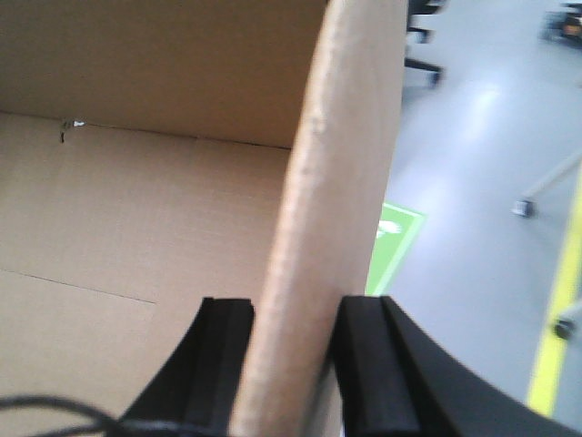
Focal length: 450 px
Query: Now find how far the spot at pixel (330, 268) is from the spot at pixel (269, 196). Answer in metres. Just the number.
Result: 0.23
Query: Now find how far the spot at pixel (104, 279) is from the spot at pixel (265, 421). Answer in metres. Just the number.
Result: 0.31
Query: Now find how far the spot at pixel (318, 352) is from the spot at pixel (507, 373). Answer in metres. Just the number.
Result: 1.23
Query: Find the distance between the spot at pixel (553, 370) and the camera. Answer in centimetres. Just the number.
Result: 114
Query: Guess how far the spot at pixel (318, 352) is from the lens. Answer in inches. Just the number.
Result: 4
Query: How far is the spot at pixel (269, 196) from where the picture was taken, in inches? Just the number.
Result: 13
